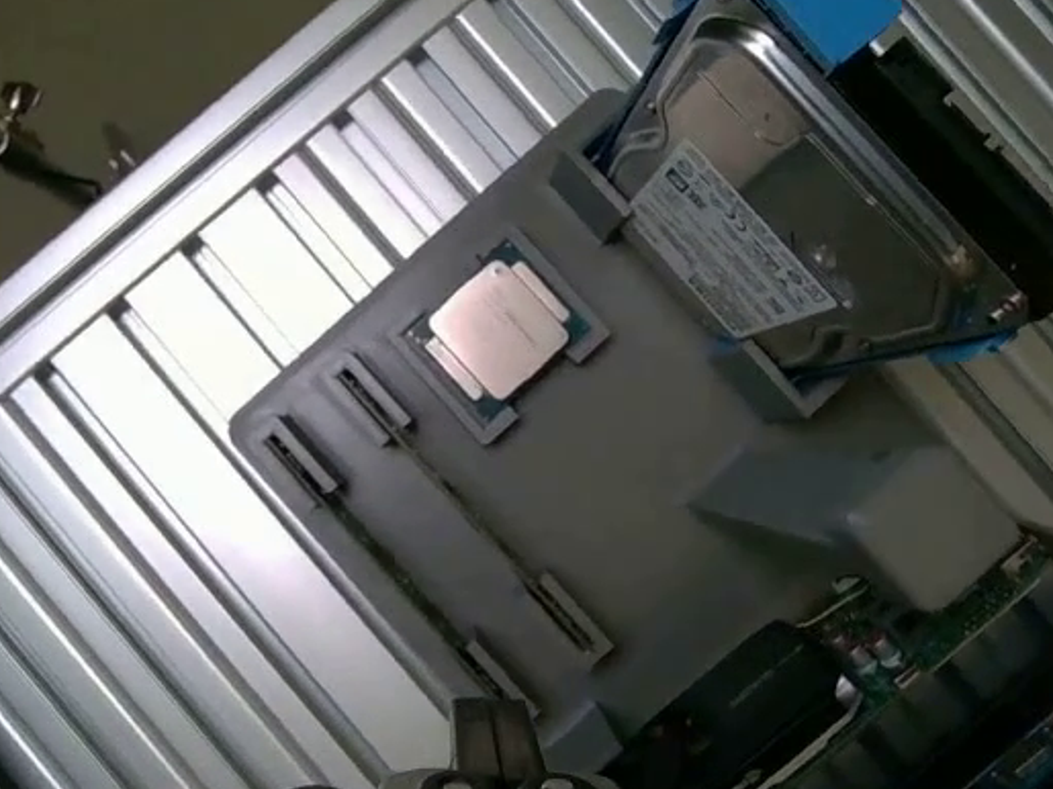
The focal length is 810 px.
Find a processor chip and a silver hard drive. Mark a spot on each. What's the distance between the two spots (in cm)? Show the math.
Processor chip: pixel (501, 328), depth: about 30.1 cm
Silver hard drive: pixel (788, 227), depth: about 20.8 cm
Offset in the image plane: about 6.8 cm
Depth offset = 30.1 - 20.8 = 9.3 cm
Straight-line distance = sqrt(offset in the image plane^2 + depth offset^2) = sqrt(6.8^2 + 9.3^2) = 11.5 cm
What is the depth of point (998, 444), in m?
0.320
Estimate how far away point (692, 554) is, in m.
0.310
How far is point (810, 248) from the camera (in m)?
0.207
